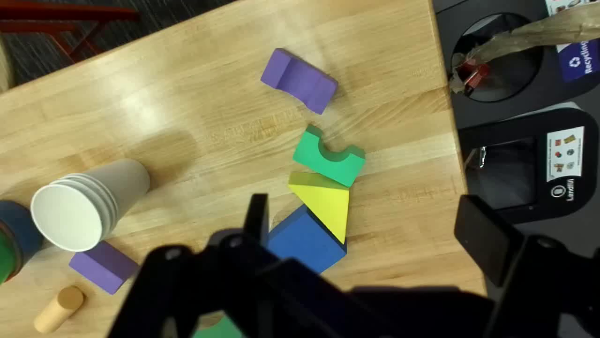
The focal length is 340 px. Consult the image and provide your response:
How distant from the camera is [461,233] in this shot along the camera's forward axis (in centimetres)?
15.6

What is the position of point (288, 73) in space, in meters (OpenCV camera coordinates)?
(-0.013, -0.103, 0.367)

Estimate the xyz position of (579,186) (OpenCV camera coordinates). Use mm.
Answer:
(697, 41, 862)

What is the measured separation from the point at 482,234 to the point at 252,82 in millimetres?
321

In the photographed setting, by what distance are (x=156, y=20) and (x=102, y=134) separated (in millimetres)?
1087

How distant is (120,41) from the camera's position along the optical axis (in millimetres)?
1388

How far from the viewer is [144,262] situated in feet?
0.335

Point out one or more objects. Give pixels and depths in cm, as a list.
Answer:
- yellow triangular block (331,201): 39.9 cm
- small notched green block (328,167): 38.6 cm
- notched purple block (300,80): 37.2 cm

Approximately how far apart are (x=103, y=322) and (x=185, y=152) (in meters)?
0.351

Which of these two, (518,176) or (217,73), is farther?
(518,176)

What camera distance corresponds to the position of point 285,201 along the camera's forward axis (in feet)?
1.475

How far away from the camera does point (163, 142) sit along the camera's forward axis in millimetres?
445

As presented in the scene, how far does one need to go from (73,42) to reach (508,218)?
5.666 feet

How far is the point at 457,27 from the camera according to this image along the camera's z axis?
841 millimetres

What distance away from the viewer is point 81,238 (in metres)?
0.367

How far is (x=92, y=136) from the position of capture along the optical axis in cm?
45.5

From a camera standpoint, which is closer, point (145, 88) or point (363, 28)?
point (363, 28)

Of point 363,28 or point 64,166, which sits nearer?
point 363,28
